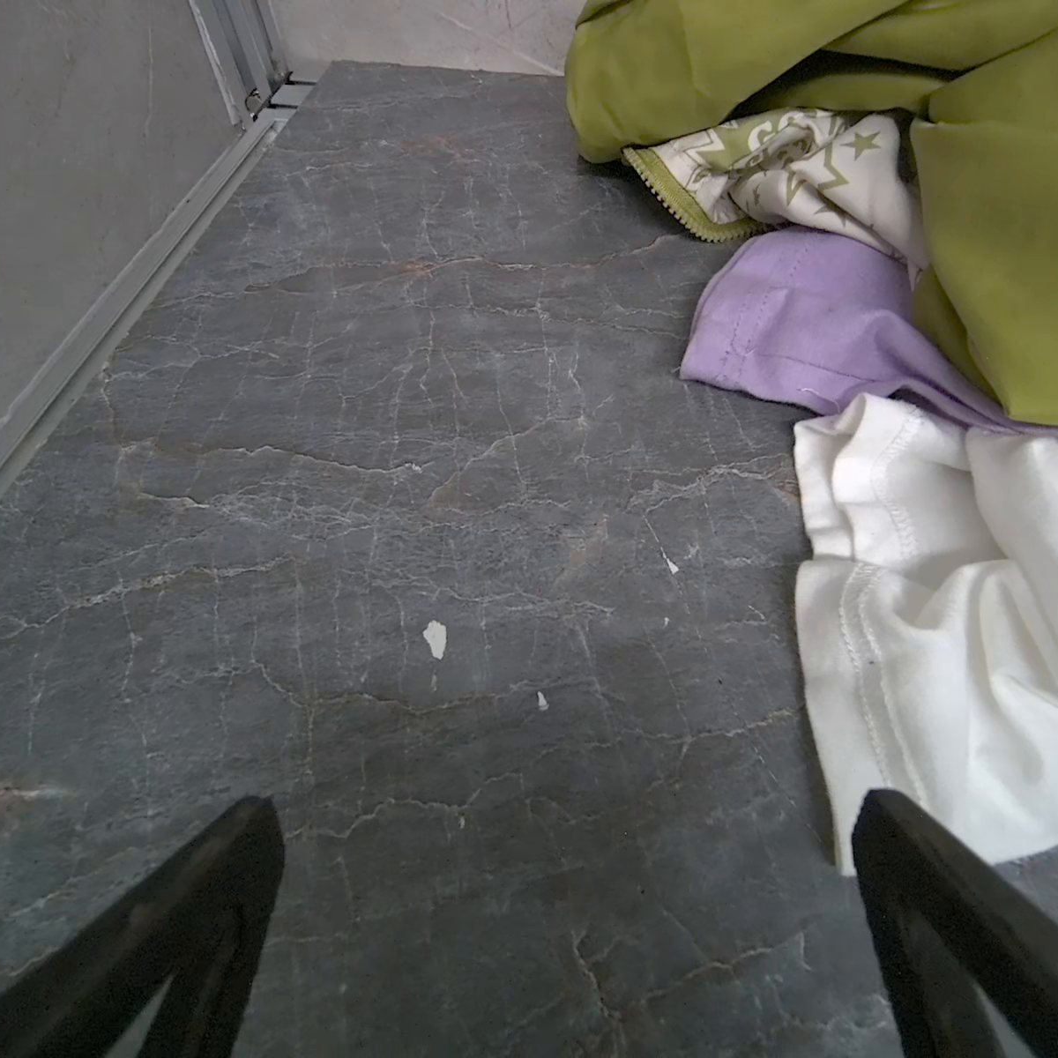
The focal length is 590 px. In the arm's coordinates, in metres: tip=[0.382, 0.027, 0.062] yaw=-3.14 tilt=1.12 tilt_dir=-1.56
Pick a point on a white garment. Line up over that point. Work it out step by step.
White garment: pixel (1020, 641)
Spot straight below the gripper: (566, 889)
Offset right in the image ≈ 0.105 m
Offset up in the image ≈ 0.042 m
Image right, in the arm's axes = (cos(yaw), sin(yaw)) = (cos(-3.14), sin(-3.14)) = (-1.000, -0.002)
Image up, in the arm's axes = (-sin(yaw), cos(yaw)) = (0.002, -1.000)
Move = offset right * image right + offset up * image up = 0.105 * (-1.000, -0.002) + 0.042 * (0.002, -1.000) = (-0.105, -0.042) m
Target = tip + move = (0.382, 0.027) + (-0.105, -0.042) = (0.277, -0.015) m
Length of the move = sqrt((-0.105)^2 + (-0.042)^2) = 0.113 m
Lined up already (within 0.02 m)? 0.113 >= 0.02, so no
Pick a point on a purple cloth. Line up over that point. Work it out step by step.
Purple cloth: pixel (808, 336)
Spot straight below the gripper: (566, 889)
Offset right in the image ≈ 0.082 m
Offset up in the image ≈ 0.145 m
Image right, in the arm's axes = (cos(yaw), sin(yaw)) = (cos(-3.14), sin(-3.14)) = (-1.000, -0.002)
Image up, in the arm's axes = (-sin(yaw), cos(yaw)) = (0.002, -1.000)
Move = offset right * image right + offset up * image up = 0.082 * (-1.000, -0.002) + 0.145 * (0.002, -1.000) = (-0.082, -0.145) m
Target = tip + move = (0.382, 0.027) + (-0.082, -0.145) = (0.300, -0.118) m
Length of the move = sqrt((-0.082)^2 + (-0.145)^2) = 0.167 m
Lined up already (within 0.02 m)? 0.167 >= 0.02, so no
